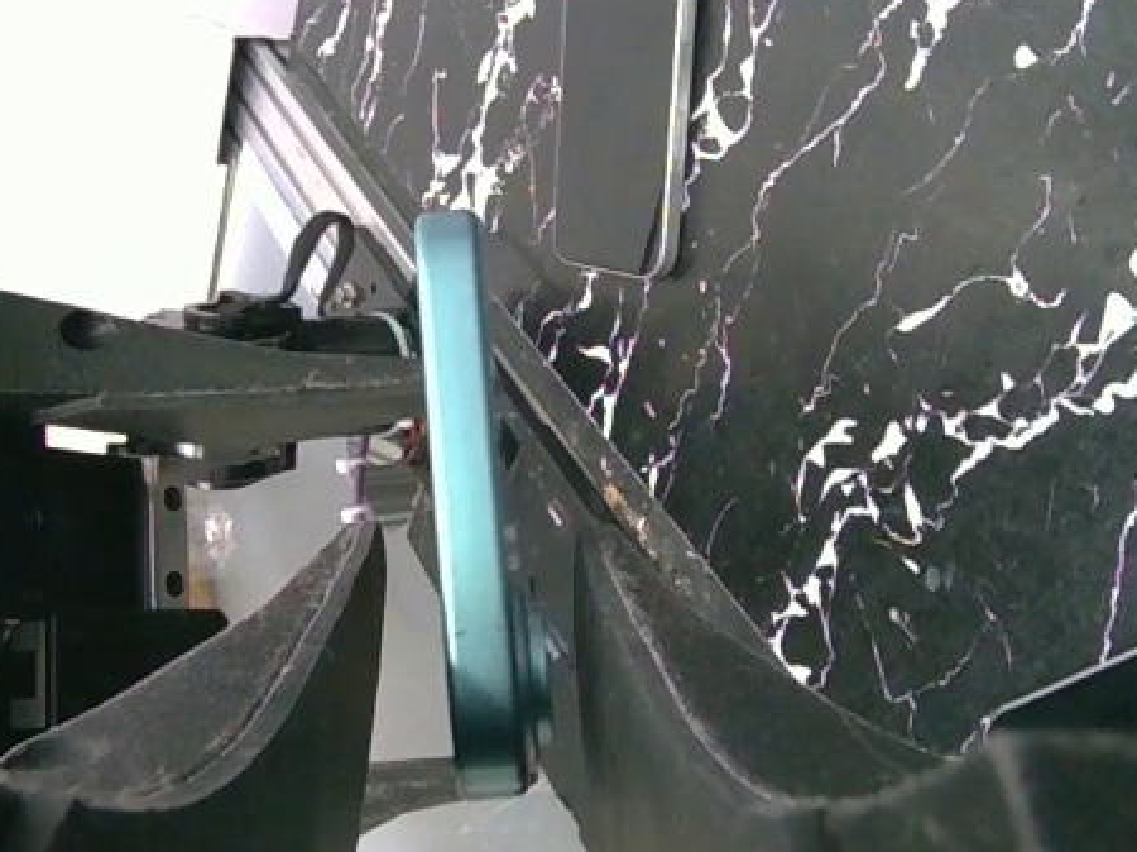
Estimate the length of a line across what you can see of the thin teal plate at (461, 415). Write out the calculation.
Real size ~ 6.7 cm
Opposite edges: (452, 213), (507, 795)
Size in the image = sqrt((507 - 452)**2 + (795 - 213)**2) = 585 px
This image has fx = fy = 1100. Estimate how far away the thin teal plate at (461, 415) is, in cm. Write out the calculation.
Depth = focal length * real size / size in the image = 1100 * 6.7 / 585 = 12.6 cm
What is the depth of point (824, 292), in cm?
34.0
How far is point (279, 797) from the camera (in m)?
0.072
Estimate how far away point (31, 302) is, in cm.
20.1
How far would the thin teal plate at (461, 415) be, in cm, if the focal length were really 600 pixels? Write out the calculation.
Depth = focal length * real size / size in the image = 600 * 6.7 / 585 = 6.9 cm
